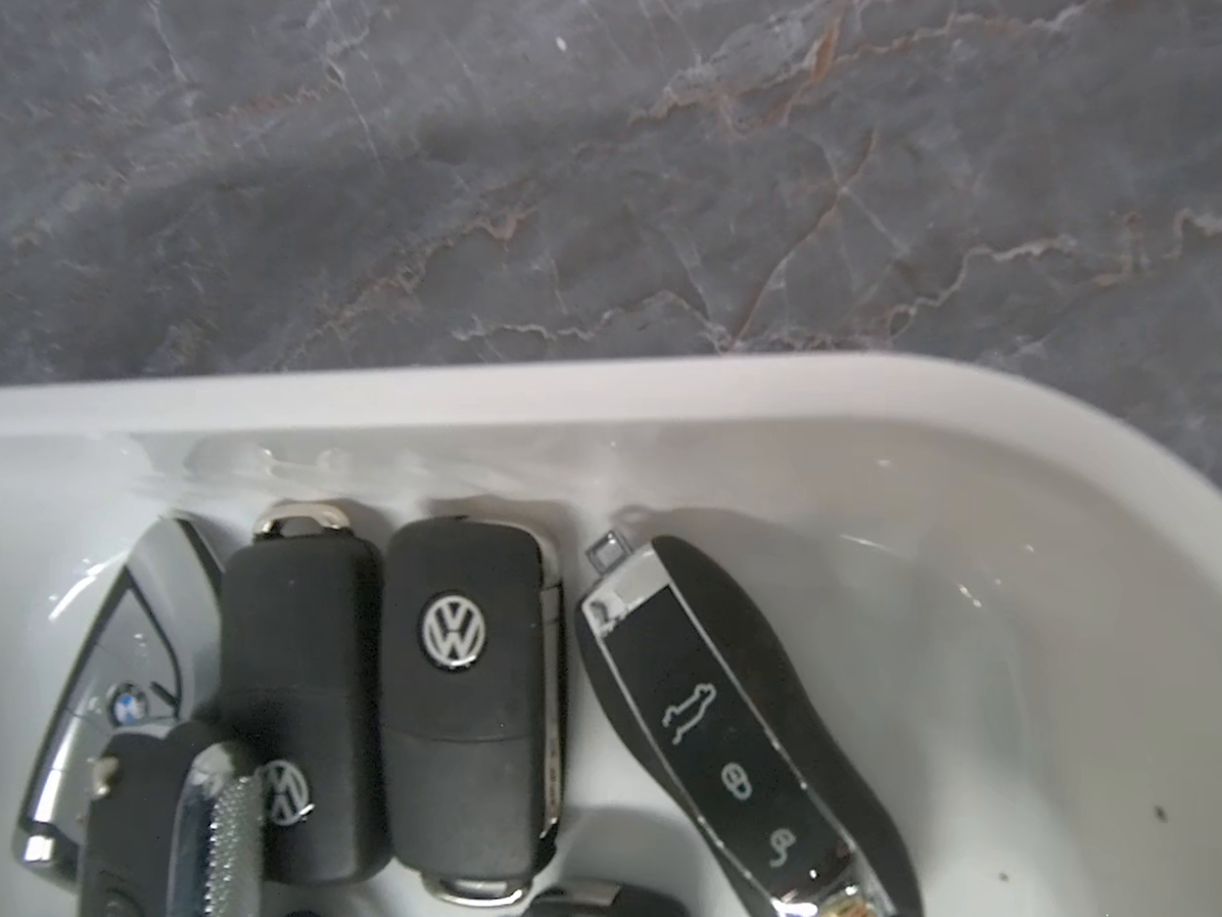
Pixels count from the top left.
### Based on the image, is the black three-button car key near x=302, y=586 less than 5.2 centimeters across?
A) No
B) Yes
B) Yes

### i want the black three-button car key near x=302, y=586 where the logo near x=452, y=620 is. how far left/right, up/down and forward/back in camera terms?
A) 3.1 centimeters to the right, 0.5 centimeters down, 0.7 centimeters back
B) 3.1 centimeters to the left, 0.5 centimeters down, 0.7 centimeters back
A) 3.1 centimeters to the right, 0.5 centimeters down, 0.7 centimeters back

